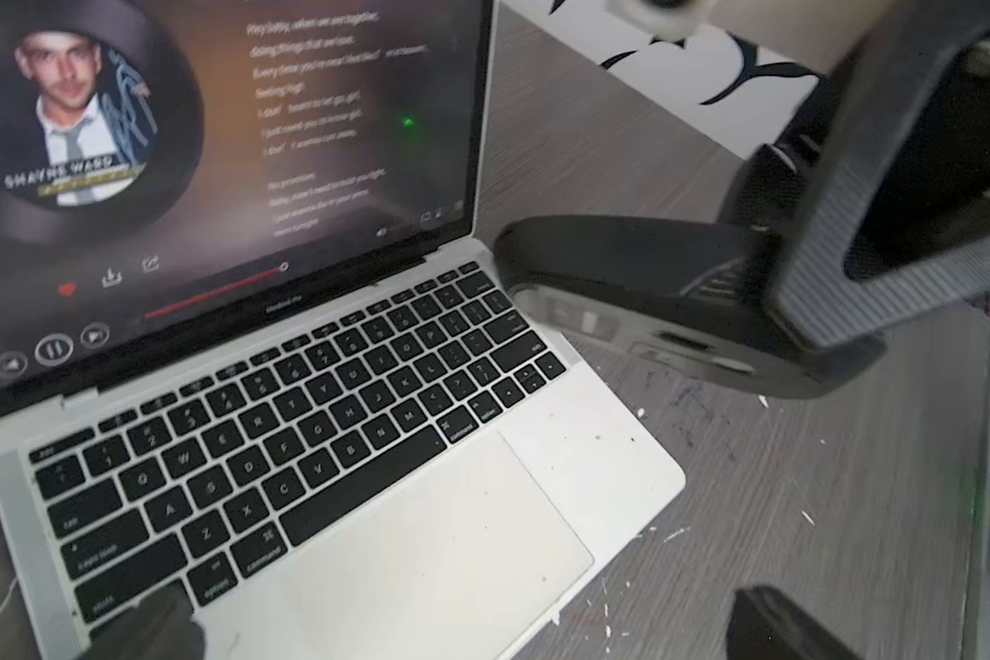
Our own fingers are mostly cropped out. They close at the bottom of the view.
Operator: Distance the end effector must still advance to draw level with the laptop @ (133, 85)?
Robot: approximately 7.6 in
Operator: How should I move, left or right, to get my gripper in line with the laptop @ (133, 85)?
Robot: left
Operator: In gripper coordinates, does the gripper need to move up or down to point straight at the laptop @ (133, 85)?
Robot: up
